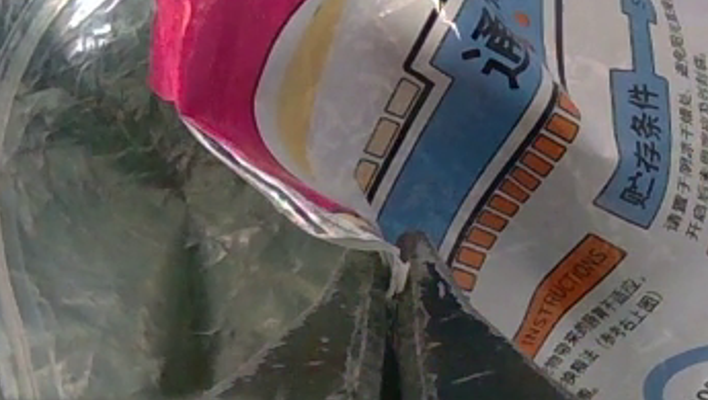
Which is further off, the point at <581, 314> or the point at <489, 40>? the point at <581, 314>
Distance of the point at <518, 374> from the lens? about 8.7 cm
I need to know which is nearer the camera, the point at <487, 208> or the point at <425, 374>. the point at <425, 374>
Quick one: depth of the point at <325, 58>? about 13.8 cm
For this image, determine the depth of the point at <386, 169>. about 14.6 cm
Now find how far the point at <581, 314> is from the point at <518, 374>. about 8.0 cm
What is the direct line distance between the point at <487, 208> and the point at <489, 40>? about 3.0 cm
